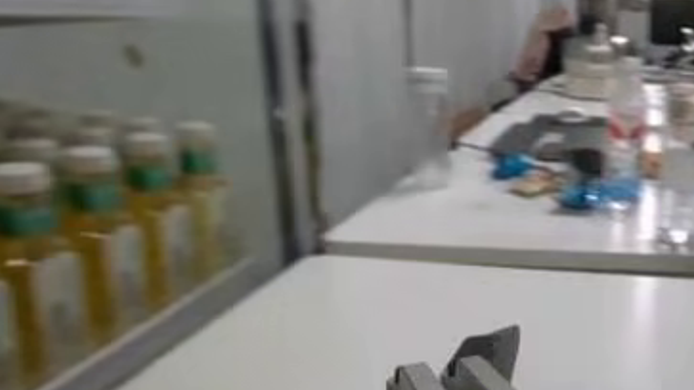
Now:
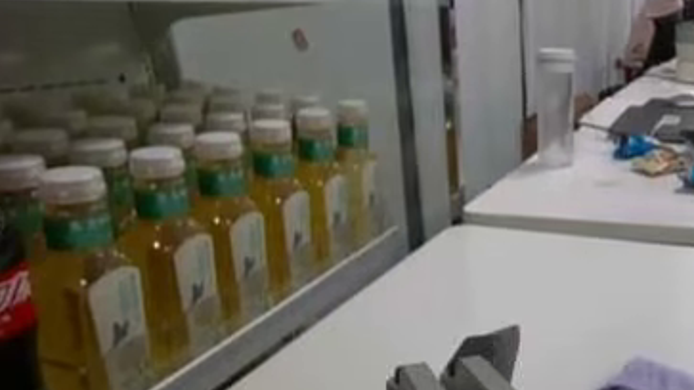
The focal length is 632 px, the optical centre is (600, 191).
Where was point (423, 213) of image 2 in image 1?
[294, 239]
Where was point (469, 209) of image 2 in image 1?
[330, 237]
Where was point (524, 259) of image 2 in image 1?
[383, 290]
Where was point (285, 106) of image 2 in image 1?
[112, 130]
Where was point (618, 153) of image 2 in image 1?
[495, 174]
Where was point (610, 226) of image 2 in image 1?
[479, 251]
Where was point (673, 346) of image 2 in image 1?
[527, 379]
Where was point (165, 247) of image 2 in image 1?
out of view
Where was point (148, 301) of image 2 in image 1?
out of view
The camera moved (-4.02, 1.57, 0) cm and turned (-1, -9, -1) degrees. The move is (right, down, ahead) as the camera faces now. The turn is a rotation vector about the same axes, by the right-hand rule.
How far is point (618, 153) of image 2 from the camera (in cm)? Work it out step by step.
Match in image 1: (495, 174)
Lens distortion: small
Without the rotation = (495, 174) rotated by (1, 9, 1) degrees = (596, 162)
Disparity in x = 596 - 618 = -22 px
Pixels from centre = 596 - 600 = -4 px
Depth = (focal length * move right - pixels from centre * move ahead) / disparity = (632 * (-4.02) - (-4) * 0) / (-22) = (-2540.64 - 0) / (-22) = -2540.64 / (-22) = 115.5 cm
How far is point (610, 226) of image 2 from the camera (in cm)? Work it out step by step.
Match in image 1: (479, 251)
Lens distortion: small
Without the rotation = (479, 251) rotated by (1, 9, 1) degrees = (579, 238)
Disparity in x = 579 - 610 = -31 px
Pixels from centre = 579 - 600 = -21 px
Depth = (focal length * move right - pixels from centre * move ahead) / disparity = (632 * (-4.02) - (-21) * 0) / (-31) = (-2540.64 - 0) / (-31) = -2540.64 / (-31) = 82.0 cm
